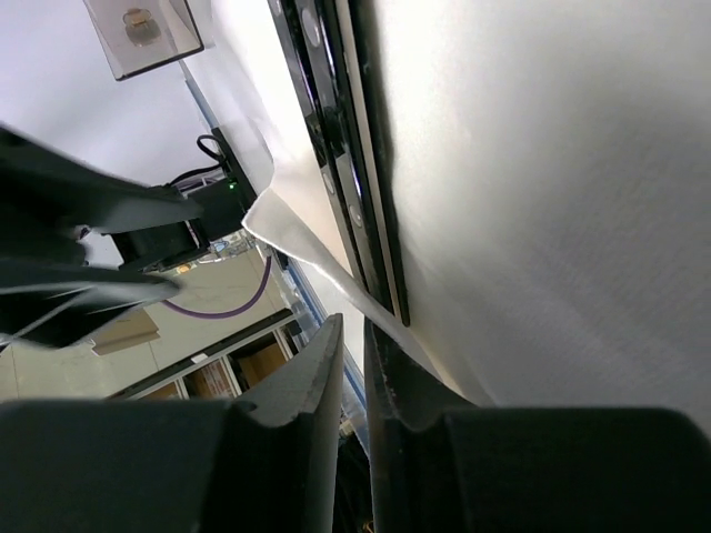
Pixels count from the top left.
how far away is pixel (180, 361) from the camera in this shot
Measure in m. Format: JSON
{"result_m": 2.675}
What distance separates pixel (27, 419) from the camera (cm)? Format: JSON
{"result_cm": 3.3}
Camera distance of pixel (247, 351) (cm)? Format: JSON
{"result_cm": 286.1}
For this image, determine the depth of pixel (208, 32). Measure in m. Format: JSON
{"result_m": 0.270}
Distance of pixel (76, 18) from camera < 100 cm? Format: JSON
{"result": true}
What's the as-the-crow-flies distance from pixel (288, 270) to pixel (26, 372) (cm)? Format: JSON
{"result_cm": 288.2}
